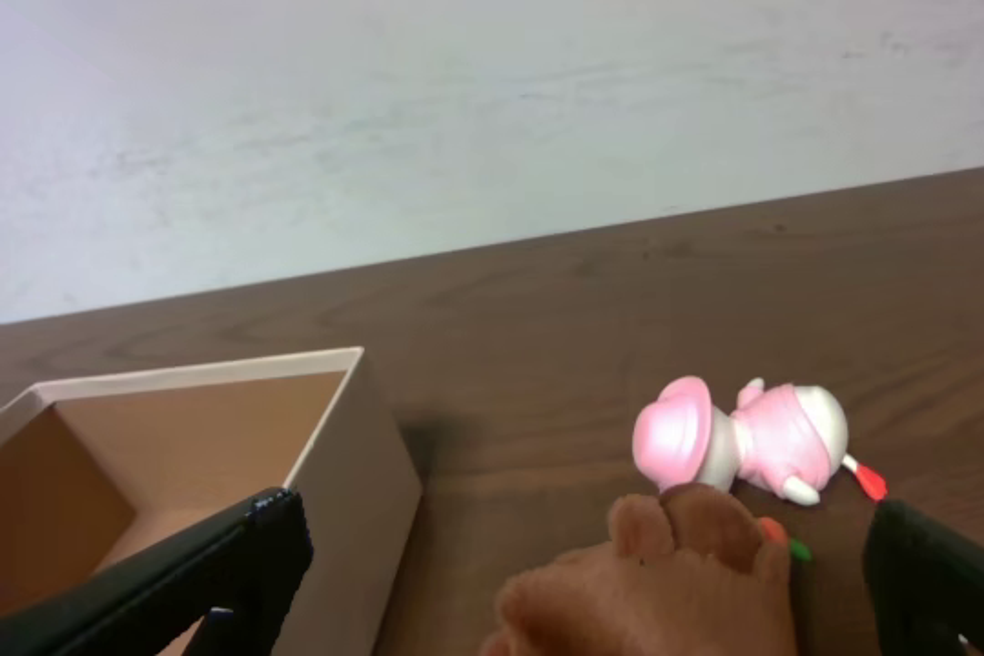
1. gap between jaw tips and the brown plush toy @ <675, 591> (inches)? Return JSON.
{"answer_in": 4.1}
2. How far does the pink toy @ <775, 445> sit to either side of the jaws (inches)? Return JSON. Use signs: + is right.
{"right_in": 3.8}
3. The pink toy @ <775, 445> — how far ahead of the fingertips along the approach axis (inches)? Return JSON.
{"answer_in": 6.6}
